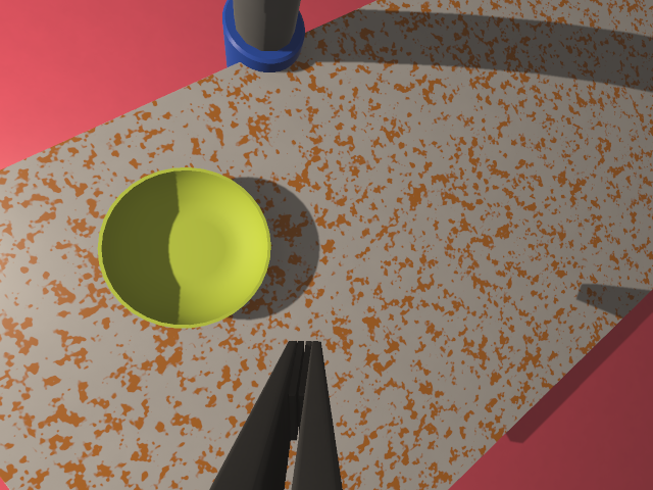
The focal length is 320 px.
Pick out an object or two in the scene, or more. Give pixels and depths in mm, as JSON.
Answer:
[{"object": "bowl", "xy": [184, 247], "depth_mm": 334}]

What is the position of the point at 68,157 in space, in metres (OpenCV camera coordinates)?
(-0.253, -0.086, 0.319)

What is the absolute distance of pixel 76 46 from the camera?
42.64 inches

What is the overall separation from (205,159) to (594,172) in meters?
0.542

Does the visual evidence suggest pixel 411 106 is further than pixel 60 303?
Yes

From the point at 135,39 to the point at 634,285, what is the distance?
151.0 centimetres

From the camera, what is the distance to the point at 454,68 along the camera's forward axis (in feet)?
1.423

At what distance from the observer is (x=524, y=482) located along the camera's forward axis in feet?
4.509

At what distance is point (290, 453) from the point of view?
34.9 centimetres

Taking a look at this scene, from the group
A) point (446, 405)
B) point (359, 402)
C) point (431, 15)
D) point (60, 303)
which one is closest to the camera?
point (60, 303)

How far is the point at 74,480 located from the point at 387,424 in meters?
0.314

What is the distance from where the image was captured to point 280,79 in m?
0.375

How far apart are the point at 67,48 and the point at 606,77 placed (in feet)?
4.811

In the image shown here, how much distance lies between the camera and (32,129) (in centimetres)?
103.6

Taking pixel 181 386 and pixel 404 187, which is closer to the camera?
pixel 181 386

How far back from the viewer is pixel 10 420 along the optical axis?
29.3 centimetres

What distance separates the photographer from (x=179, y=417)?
326mm

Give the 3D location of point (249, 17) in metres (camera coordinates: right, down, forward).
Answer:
(-0.074, -0.217, 0.310)
